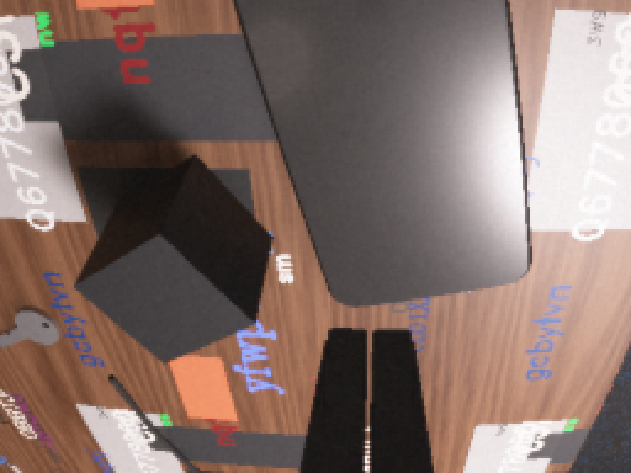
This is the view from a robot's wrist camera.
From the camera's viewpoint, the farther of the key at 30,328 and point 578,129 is the key at 30,328.
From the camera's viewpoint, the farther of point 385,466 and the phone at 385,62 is the phone at 385,62.
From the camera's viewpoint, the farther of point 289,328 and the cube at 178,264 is point 289,328.
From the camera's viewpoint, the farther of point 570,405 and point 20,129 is point 570,405.
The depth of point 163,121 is 200mm.
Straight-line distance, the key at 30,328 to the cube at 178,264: 140mm.
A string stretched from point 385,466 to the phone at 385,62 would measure 125mm.
